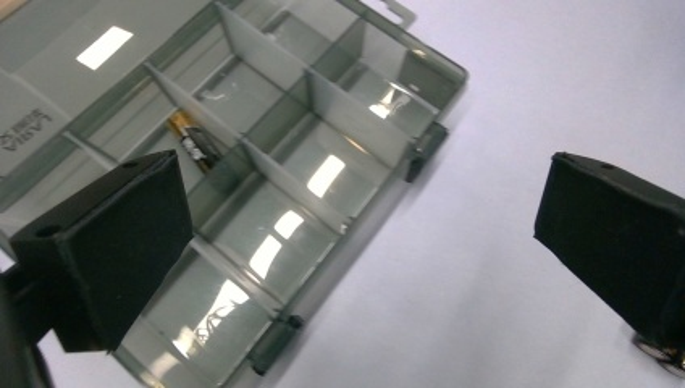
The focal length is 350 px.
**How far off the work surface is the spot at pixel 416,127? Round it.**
approx. 0 cm

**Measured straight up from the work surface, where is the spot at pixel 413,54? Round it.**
approx. 3 cm

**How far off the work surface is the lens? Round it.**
approx. 19 cm

